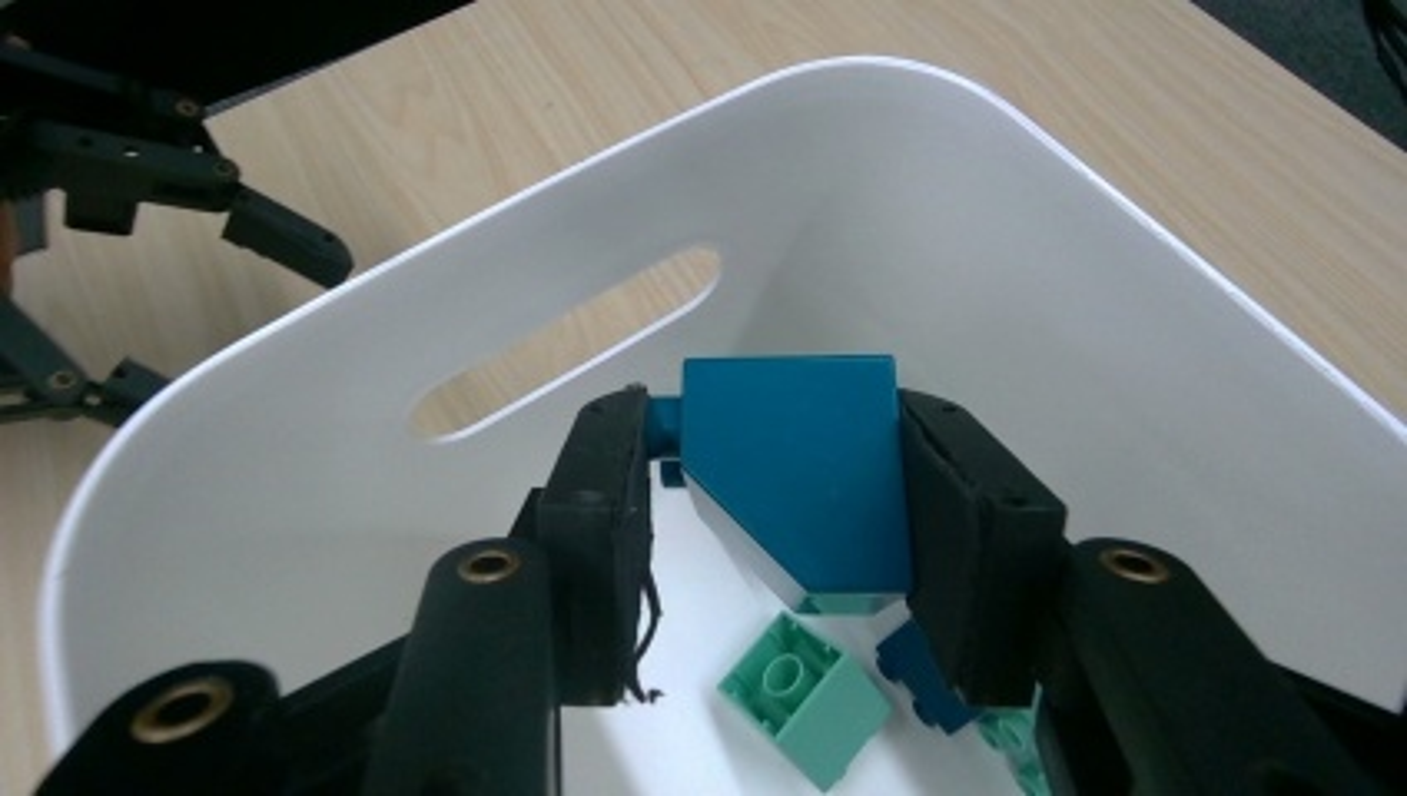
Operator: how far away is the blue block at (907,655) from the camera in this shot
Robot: The z-distance from the camera to the blue block at (907,655) is 8.4 inches.
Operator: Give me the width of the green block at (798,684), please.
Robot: From the image, the width of the green block at (798,684) is estimated at 1.6 inches.
